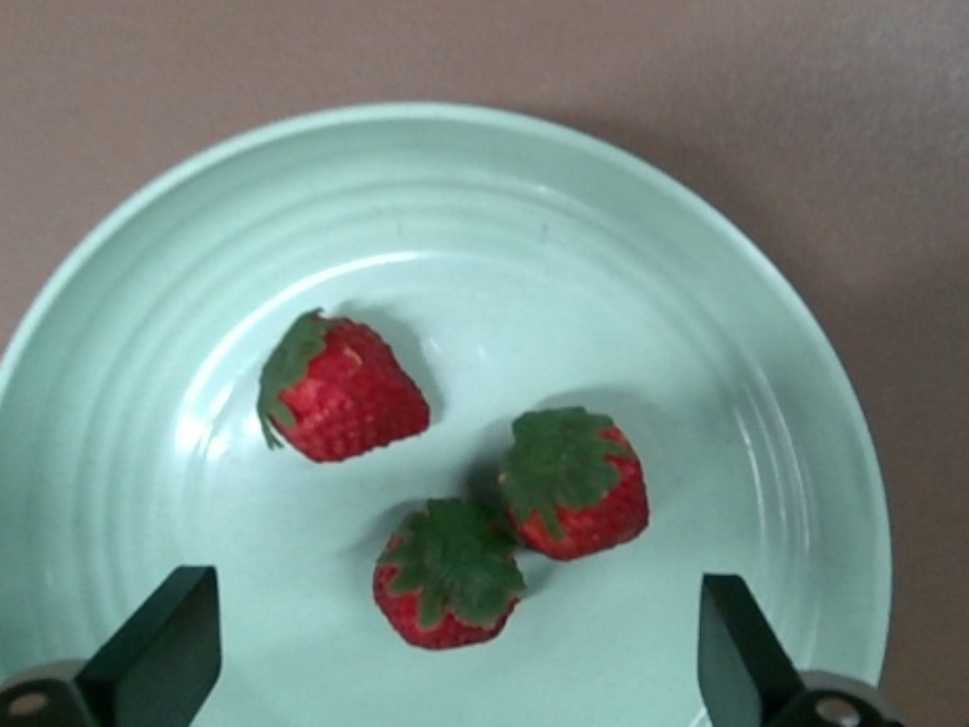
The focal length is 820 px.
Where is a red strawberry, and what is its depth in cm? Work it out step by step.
Location: (340, 397)
Opposite edges: (308, 312), (357, 454)
Apparent size = √((357 - 308)² + (454 - 312)²) = 150 px
True size ≈ 3.2 cm
Depth = focal length · true size / apparent size = 820 · 3.2 / 150 = 17.5 cm
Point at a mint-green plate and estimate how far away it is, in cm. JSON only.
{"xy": [536, 270], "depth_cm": 18.5}
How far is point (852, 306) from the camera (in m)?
0.190
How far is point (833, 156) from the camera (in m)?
0.188
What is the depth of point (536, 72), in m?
0.190
